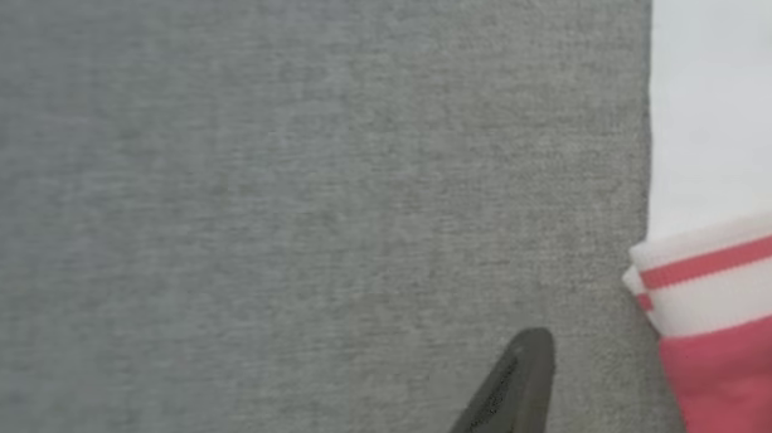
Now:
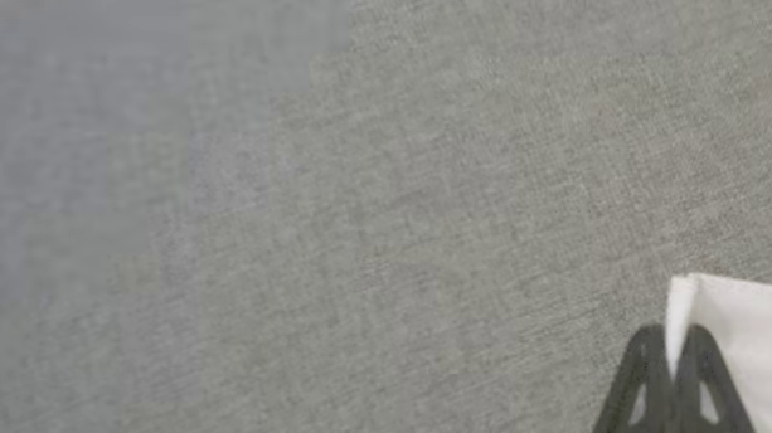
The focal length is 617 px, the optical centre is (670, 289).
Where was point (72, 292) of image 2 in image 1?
out of view
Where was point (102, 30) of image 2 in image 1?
out of view
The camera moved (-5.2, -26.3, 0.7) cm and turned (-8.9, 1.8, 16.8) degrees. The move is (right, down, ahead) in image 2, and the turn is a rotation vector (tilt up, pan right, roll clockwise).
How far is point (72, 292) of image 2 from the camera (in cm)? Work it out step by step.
Same point in image 1: out of view, so can't triangulate
Depth by eye ≈ 13.8 cm
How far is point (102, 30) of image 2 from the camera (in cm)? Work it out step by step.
Same point in image 1: out of view, so can't triangulate
Depth by eye ≈ 15.8 cm
